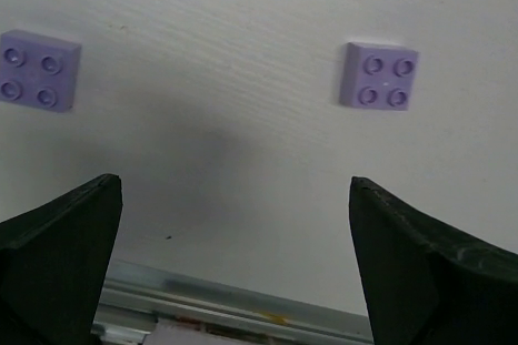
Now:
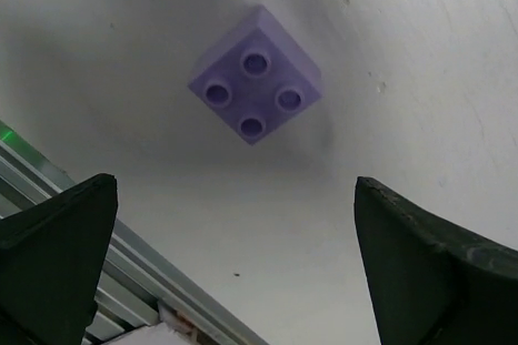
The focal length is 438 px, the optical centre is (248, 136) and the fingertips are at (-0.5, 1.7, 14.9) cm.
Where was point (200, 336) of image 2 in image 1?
[209, 328]
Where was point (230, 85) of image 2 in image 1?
[13, 79]
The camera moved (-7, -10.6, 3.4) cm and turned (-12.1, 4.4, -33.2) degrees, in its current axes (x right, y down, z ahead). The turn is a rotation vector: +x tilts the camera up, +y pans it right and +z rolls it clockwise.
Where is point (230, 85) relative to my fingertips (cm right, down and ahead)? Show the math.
Match in image 1: (13, 79)
Lens distortion: small
With the camera's turn undone = (13, 79) rotated by (12.1, -4.4, 33.2) degrees = (55, -168)
Shift in y = -168 - 85 = -253 px
Pixels from centre = -168 - 136 = -304 px
Depth = (focal length · move down - pixels from centre · move ahead) / shift = (438 · (-10.6) - (-304) · 3.4) / (-253) = (-4642.8 - (-1033.6)) / (-253) = -3609.2 / (-253) = 14.3 cm
Right of the camera = (x - centre x) · depth / focal length = (230 - 248) · 14.3 / 438 = -0.6 cm
Down from the camera = (y - centre y) · depth / focal length = (85 - 136) · 14.3 / 438 = -1.7 cm
Offset = (right, down, depth) - fingertips = (-0.6, -1.7, 14.3) - (-0.5, 1.7, 14.9) = (-0.1, -3.4, -0.6) cm
Between the fingers? no
